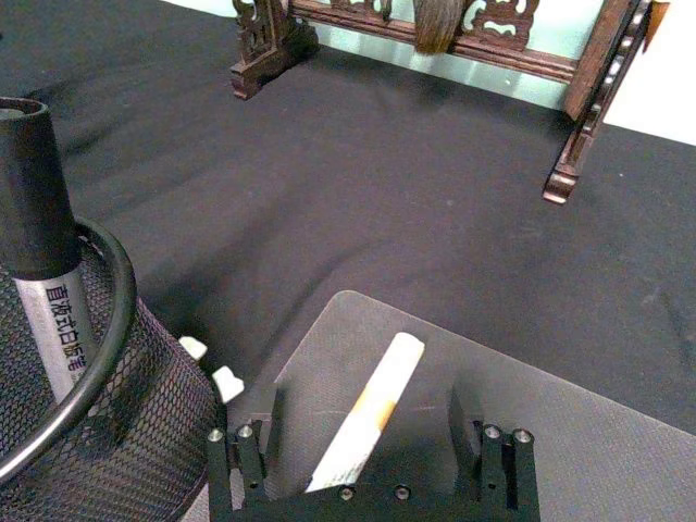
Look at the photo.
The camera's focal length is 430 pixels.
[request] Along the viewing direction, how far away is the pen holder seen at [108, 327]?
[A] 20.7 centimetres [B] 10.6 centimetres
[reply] B
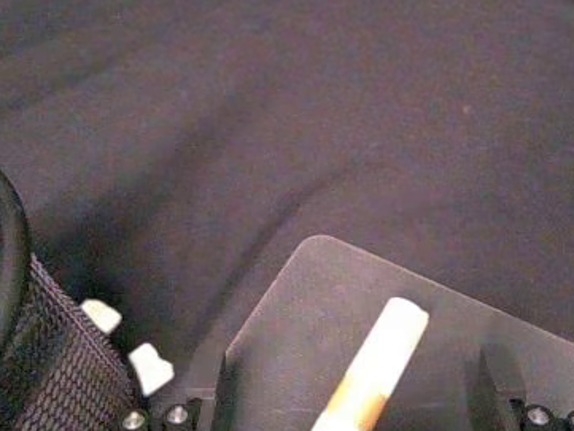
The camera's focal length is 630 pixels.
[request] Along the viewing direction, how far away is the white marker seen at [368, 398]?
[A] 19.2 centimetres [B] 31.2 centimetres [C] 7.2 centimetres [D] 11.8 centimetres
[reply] A
